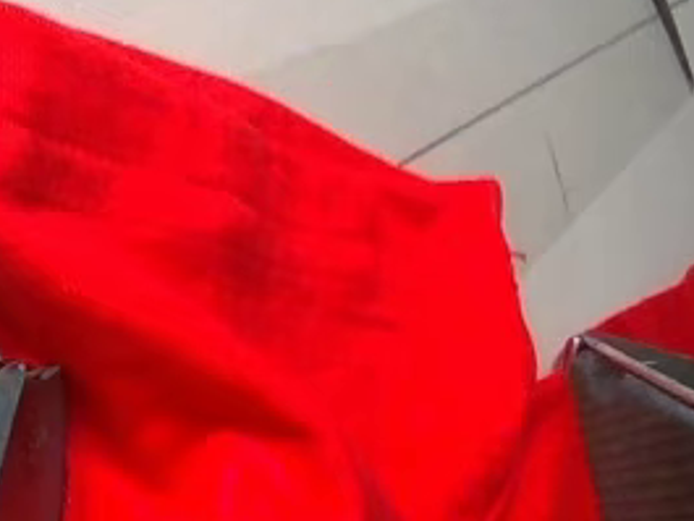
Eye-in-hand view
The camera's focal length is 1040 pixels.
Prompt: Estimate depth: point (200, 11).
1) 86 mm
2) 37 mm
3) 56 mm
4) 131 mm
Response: 4

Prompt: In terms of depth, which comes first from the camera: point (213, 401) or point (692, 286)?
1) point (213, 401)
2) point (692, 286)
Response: 1

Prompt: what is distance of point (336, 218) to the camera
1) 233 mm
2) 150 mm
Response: 2

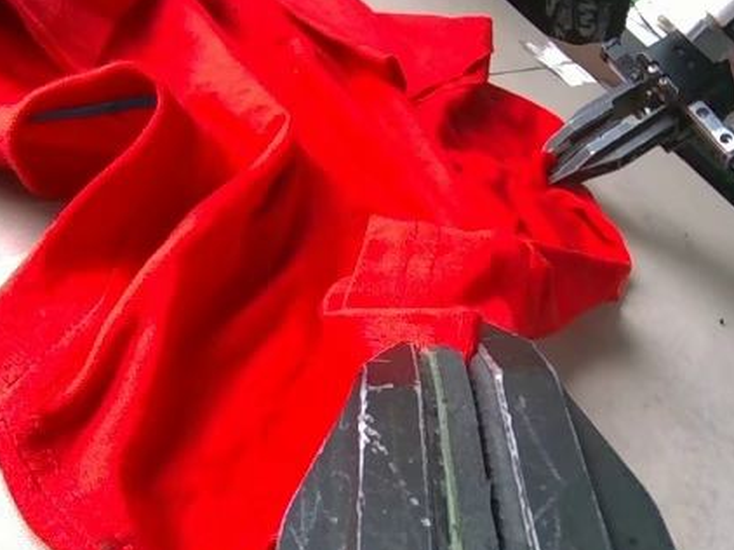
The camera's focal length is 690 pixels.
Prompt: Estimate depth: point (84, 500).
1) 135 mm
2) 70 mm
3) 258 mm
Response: 1

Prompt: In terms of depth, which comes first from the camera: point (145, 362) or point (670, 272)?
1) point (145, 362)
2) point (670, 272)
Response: 1

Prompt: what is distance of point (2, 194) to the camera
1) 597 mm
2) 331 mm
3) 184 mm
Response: 3

